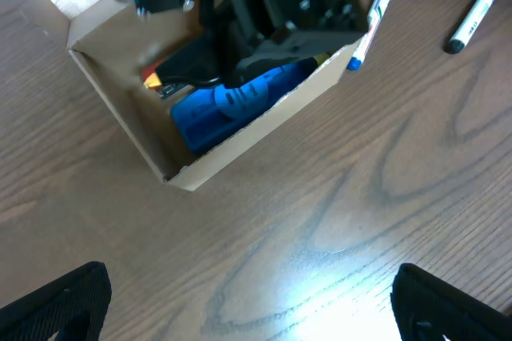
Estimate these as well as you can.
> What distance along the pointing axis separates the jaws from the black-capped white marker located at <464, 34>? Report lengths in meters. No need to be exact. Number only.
0.27
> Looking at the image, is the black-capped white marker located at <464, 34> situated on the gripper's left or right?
right
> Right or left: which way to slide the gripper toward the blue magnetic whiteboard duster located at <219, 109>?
left
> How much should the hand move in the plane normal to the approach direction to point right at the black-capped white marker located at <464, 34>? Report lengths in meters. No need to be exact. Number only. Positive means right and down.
[0.22, -0.06]
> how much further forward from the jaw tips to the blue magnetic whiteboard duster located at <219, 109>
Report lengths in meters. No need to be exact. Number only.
0.23
